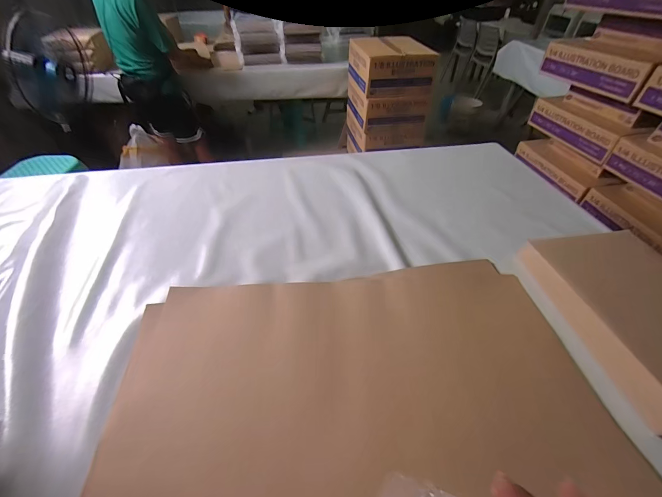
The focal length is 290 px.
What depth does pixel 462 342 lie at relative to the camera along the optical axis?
54.6 cm

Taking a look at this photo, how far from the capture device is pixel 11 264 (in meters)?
0.68

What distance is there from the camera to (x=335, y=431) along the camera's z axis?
1.548 ft

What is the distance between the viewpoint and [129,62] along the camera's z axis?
152.8 cm

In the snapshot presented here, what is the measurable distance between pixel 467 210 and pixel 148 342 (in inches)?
32.06

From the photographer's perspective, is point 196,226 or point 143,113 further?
point 143,113

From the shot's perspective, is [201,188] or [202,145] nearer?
[201,188]

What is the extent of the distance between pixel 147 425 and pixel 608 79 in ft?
5.90

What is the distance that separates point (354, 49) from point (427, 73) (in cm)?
44.5

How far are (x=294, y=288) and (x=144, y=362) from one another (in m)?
0.29

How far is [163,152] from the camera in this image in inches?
76.76

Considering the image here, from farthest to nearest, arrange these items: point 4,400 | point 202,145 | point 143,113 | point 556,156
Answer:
point 202,145 → point 143,113 → point 556,156 → point 4,400

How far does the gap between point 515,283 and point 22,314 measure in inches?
40.13

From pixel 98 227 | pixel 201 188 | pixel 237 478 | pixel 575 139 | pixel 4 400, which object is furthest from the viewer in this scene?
pixel 575 139

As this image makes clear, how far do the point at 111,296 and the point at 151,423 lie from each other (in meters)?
0.31

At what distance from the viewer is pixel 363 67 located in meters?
1.56

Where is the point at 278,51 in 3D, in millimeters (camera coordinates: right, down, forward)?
(-334, -1255, 1875)

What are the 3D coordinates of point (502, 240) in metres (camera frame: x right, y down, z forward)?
(0.418, -0.020, 0.717)

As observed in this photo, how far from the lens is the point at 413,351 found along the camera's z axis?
0.54 metres

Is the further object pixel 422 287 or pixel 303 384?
pixel 422 287

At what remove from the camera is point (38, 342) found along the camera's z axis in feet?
1.76

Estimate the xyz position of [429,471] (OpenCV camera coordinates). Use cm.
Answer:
(14.4, 32.6, 42.9)

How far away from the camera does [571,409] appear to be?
17.87 inches
